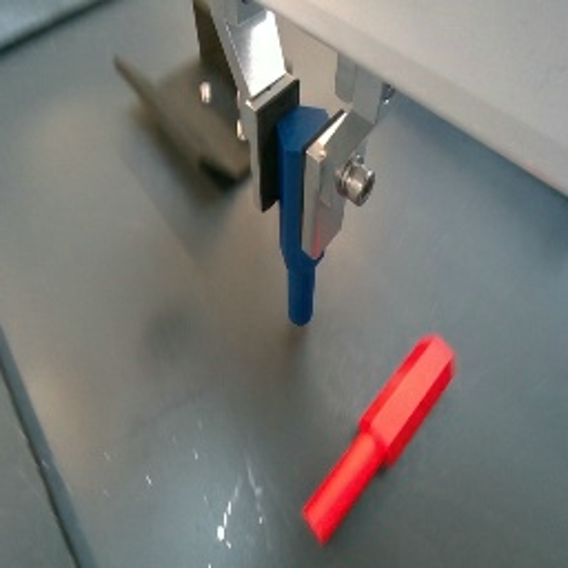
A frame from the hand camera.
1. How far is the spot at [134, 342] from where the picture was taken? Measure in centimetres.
21.5 cm
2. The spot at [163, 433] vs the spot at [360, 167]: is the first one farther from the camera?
Yes
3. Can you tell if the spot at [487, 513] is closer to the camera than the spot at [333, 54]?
Yes
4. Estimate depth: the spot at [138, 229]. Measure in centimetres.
25.2 cm
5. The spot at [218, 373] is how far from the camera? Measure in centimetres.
20.6 cm
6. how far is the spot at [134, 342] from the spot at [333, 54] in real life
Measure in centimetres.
27.3 cm
